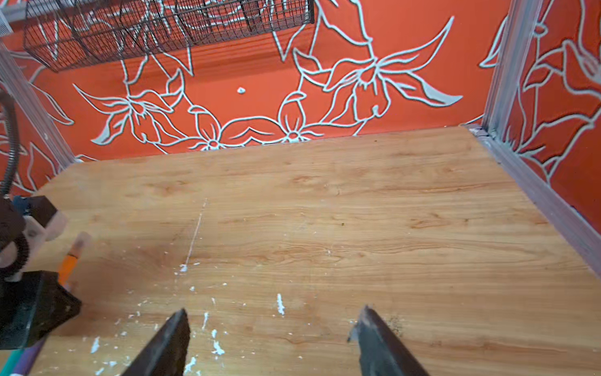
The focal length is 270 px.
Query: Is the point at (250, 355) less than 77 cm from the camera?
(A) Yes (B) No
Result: (A) Yes
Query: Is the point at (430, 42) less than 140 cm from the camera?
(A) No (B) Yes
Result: (B) Yes
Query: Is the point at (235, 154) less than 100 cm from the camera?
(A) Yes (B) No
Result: (A) Yes
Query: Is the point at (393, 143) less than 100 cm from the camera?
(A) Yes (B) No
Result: (A) Yes
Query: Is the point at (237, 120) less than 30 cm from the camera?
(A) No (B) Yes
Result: (A) No
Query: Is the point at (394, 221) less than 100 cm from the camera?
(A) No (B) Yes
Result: (B) Yes
